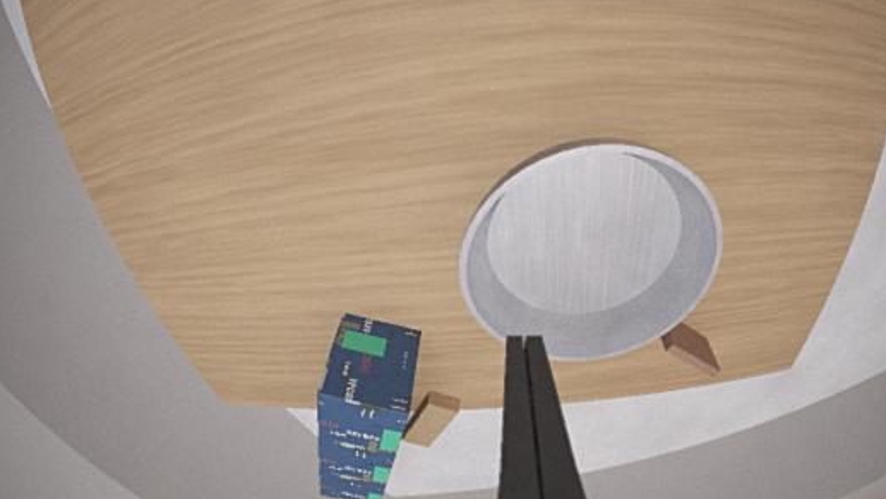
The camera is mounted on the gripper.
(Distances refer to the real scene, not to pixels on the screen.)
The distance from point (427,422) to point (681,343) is 18.1 cm.
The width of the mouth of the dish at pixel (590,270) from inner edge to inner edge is 11.6 cm.
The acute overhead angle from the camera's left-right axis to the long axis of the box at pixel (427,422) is 68 deg.
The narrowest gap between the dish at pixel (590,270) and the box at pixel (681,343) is 1.2 cm.
